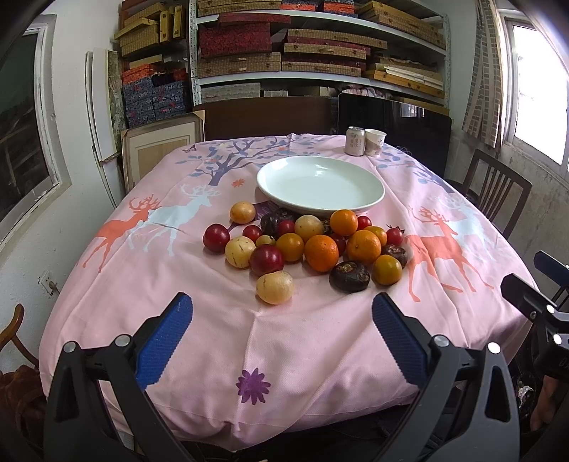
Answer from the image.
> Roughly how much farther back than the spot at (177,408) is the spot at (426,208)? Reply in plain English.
The gap is 26.6 centimeters.
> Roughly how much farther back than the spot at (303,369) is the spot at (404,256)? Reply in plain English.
The gap is 10.2 centimeters.
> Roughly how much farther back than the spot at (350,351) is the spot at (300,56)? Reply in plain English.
The gap is 89.4 centimeters.
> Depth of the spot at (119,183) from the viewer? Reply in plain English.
Its depth is about 128.2 centimeters.
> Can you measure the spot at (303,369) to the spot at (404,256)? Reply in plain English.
Roughly 20.1 centimeters.
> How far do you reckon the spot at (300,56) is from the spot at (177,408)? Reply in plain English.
Around 161.5 centimeters.
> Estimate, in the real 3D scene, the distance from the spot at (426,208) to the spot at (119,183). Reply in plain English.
Roughly 179.6 centimeters.
